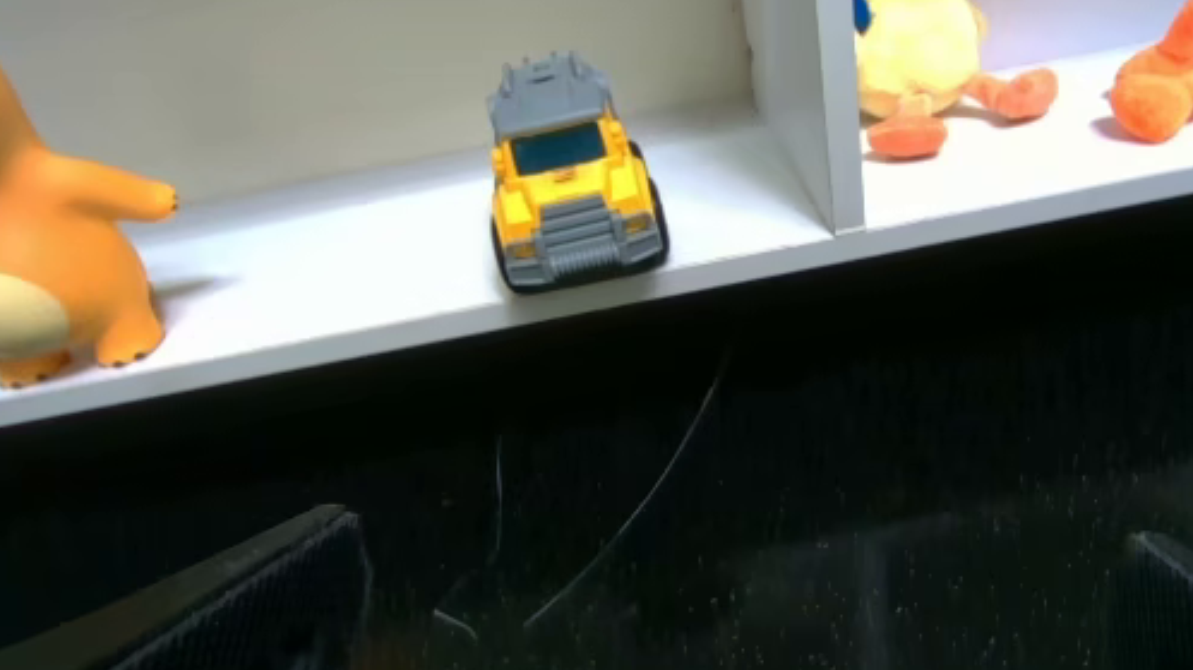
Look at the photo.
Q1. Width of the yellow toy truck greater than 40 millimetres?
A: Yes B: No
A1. A

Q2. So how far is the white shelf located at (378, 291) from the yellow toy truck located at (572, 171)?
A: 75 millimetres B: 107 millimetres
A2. B

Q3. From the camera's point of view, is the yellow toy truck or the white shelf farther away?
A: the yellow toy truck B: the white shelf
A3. B

